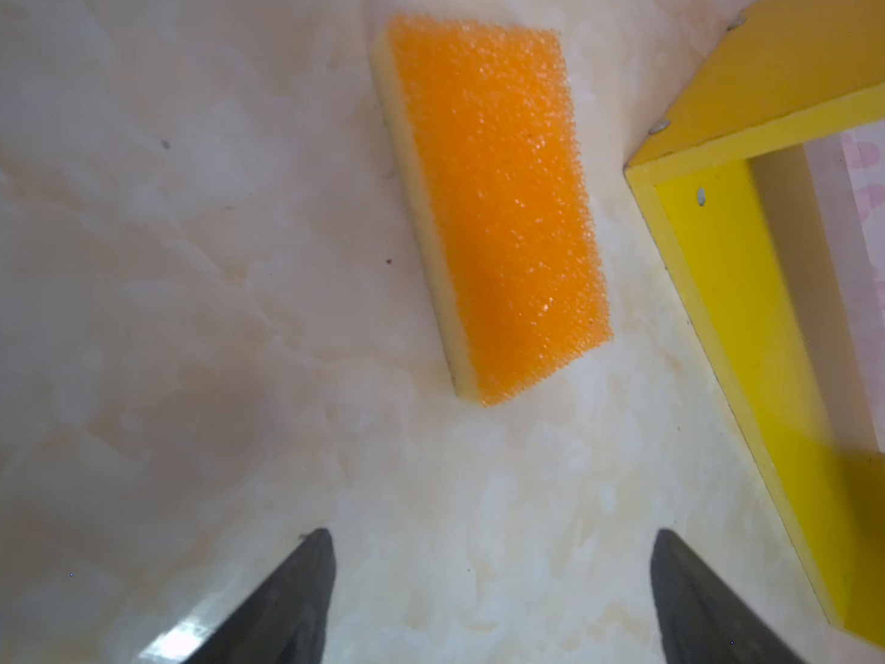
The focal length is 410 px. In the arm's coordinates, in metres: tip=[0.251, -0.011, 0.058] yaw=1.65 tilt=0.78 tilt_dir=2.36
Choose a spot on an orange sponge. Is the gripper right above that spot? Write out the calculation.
Orange sponge: at (470, 81)
Spot straight below the gripper: (391, 485)
Gap right in the picture ~ 0.018 m
Gap up in the picture ~ 0.124 m
Picture right, in the arm's axes = (cos(yaw), sin(yaw)) = (cos(1.65), sin(1.65)) = (-0.079, 0.997)
Picture up, in the arm's axes = (-sin(yaw), cos(yaw)) = (-0.997, -0.079)
Move = gap right * picture right + gap up * picture up = 0.018 * (-0.079, 0.997) + 0.124 * (-0.997, -0.079) = (-0.125, 0.008) m
Target = tip + move = (0.251, -0.011) + (-0.125, 0.008) = (0.126, -0.003) m
Length of the move = sqrt((-0.125)**2 + 0.008**2) = 0.125 m
Lined up (within 0.02 m)? 0.125 >= 0.02, so no
